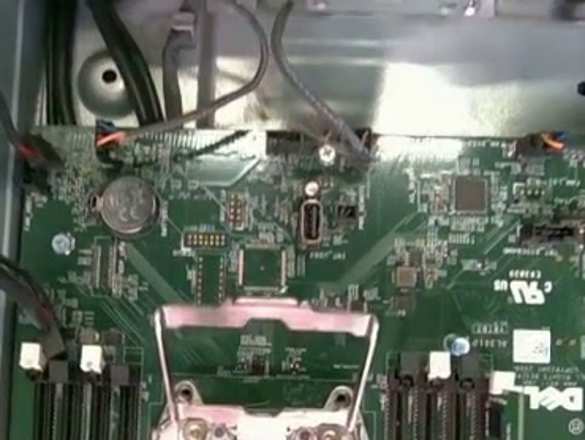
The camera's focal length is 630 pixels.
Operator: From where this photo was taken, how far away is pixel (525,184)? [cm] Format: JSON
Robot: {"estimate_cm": 23.4}
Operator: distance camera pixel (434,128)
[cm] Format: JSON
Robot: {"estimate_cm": 25.0}
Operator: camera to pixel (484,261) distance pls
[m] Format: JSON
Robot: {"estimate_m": 0.228}
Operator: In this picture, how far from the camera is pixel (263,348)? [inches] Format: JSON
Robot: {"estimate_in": 8.6}
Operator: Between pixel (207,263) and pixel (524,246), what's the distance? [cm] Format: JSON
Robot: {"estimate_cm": 11.3}
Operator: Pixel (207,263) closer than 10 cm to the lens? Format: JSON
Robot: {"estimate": false}
